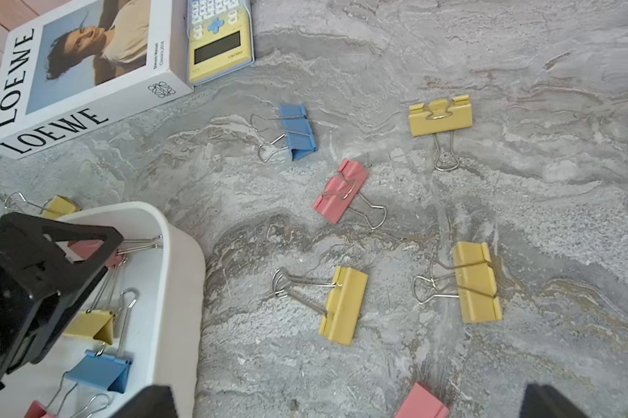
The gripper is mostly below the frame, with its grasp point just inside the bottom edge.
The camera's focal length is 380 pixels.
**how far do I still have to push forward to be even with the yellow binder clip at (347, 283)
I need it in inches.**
6.5in.

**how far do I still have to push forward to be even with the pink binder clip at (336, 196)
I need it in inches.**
8.6in.

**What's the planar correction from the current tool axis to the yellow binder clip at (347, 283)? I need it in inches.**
0.2in left, then 4.0in down.

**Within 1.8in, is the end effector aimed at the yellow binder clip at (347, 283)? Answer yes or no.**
No.

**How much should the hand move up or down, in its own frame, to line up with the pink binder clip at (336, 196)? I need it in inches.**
2.3in down.

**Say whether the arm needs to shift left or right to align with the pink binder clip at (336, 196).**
Left.

